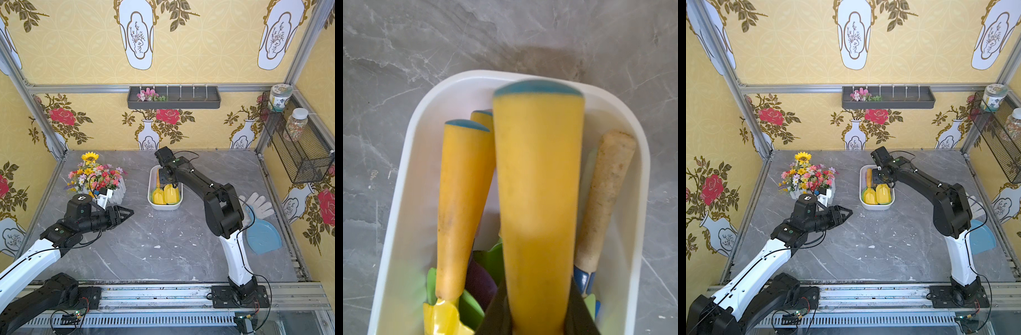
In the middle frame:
The fingertips will meet the wooden-handled implement at (x=606, y=197) after a gripper-frame move of 1.8 inches right, 0.6 inches up and 1.6 inches forward.
